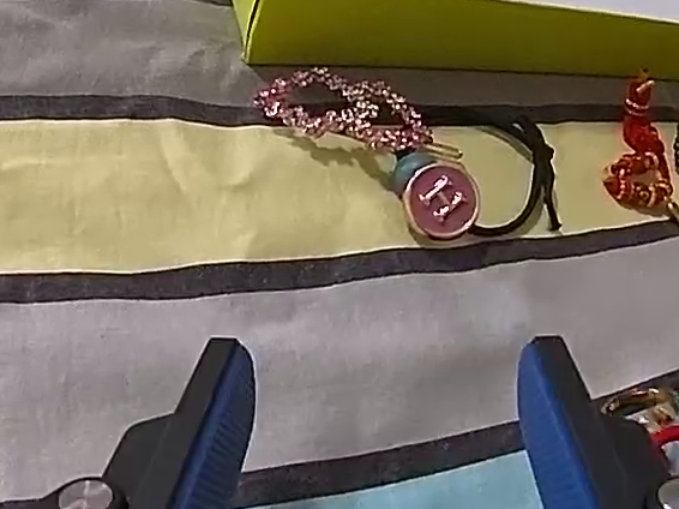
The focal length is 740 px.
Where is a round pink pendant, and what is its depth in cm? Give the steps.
Position in the image: (443, 199)
Opposite edges: (429, 165), (454, 239)
Span in pixels = sqrt((454 - 429)^2 + (239 - 165)^2) = 78 px
Physical span ≈ 2.1 cm
Distance = focal length * physical span / span in pixels = 740 * 2.1 / 78 = 19.9 cm
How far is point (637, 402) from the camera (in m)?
0.186
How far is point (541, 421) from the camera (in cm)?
10.4
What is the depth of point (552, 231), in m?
0.220
